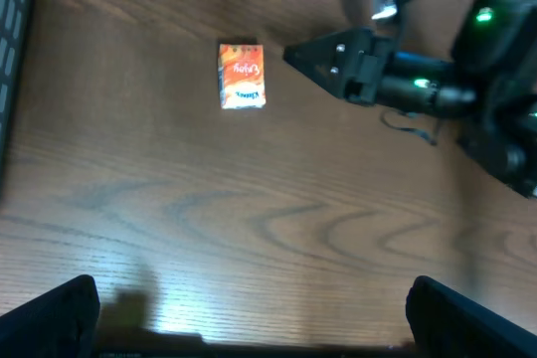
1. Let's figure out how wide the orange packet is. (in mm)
Approx. 53mm
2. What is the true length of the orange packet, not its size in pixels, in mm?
Approx. 76mm
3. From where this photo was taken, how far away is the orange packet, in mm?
Approx. 389mm
